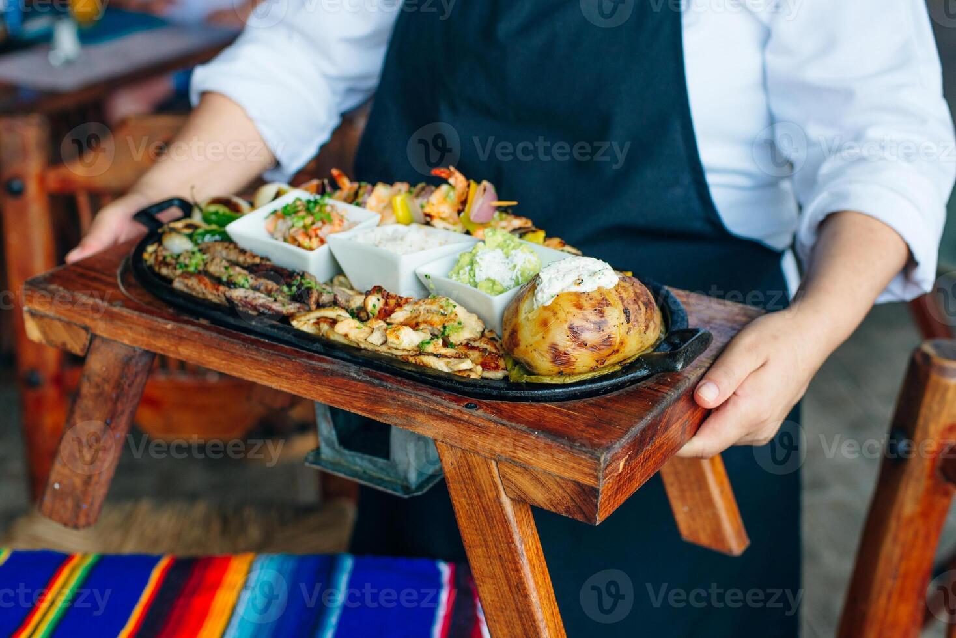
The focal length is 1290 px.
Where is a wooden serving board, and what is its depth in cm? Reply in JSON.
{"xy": [505, 431], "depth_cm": 82.9}
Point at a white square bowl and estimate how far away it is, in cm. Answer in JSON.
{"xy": [475, 296], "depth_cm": 92.0}
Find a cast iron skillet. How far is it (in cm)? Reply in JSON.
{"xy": [474, 388], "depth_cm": 85.3}
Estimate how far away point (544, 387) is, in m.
0.86
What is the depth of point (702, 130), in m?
1.12
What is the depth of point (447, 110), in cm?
118.8
